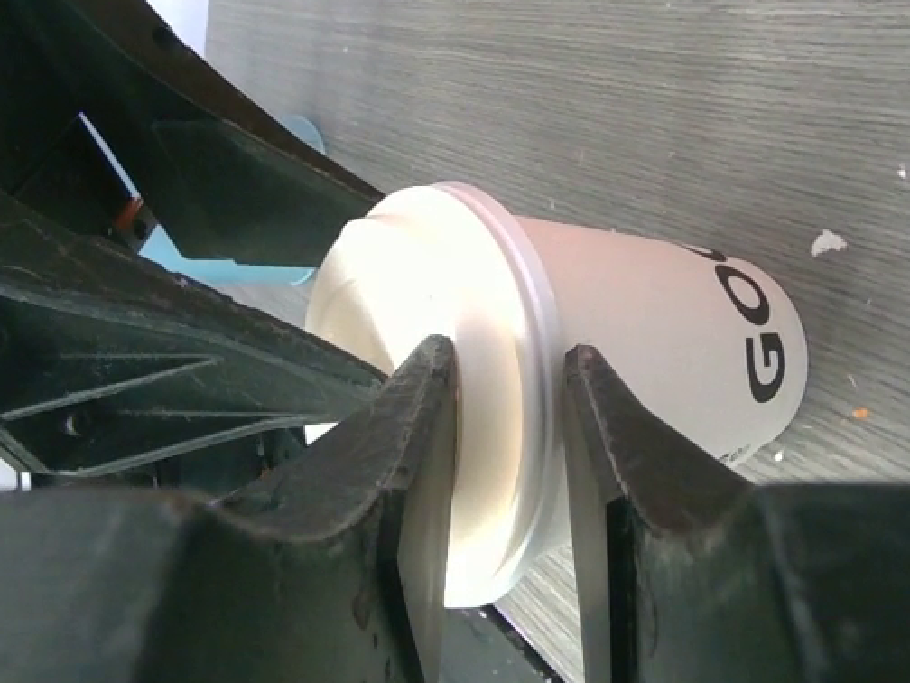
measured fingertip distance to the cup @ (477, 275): 2 centimetres
